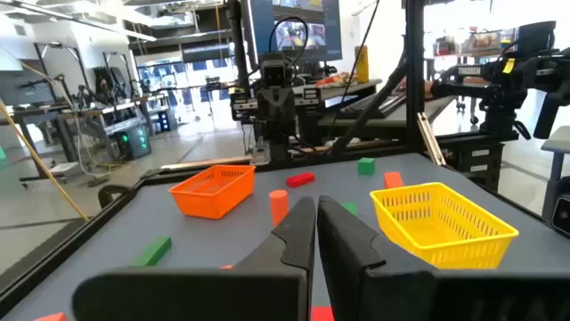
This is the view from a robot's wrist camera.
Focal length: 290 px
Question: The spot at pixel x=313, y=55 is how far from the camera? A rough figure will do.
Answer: The estimated depth of the spot at pixel x=313, y=55 from the camera is 1398 mm.

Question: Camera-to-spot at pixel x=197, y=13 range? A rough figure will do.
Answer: The spot at pixel x=197, y=13 lies at roughly 4573 mm from the camera.

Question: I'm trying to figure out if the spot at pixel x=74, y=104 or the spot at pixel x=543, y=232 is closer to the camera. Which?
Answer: Of the spot at pixel x=543, y=232 and the spot at pixel x=74, y=104, the one nearer the lens is the spot at pixel x=543, y=232.

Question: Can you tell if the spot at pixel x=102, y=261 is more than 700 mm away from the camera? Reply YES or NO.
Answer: NO

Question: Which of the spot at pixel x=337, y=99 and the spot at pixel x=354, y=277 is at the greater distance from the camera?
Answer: Looking at the spot at pixel x=337, y=99 and the spot at pixel x=354, y=277, the one further back is the spot at pixel x=337, y=99.

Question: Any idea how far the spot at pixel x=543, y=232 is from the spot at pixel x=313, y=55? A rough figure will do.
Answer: Going straight from the spot at pixel x=543, y=232 to the spot at pixel x=313, y=55 covers 1205 mm.

